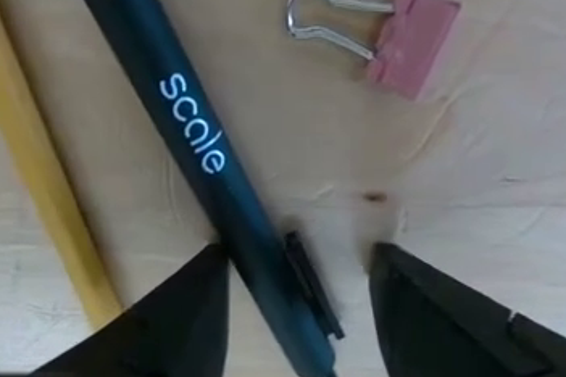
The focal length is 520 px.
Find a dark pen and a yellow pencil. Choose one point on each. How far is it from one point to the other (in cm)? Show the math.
Dark pen: pixel (184, 121), depth: about 9.0 cm
Yellow pencil: pixel (7, 105), depth: about 9.2 cm
Difference across the image: about 3.2 cm
Depth difference = 9.2 - 9.0 = 0.2 cm
Distance = sqrt(difference across the image^2 + depth difference^2) = sqrt(3.2^2 + 0.2^2) = 3.2 cm
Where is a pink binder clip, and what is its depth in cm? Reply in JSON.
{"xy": [402, 33], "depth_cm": 8.7}
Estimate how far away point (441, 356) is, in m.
0.071
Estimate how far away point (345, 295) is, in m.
0.118
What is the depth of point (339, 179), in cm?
10.2
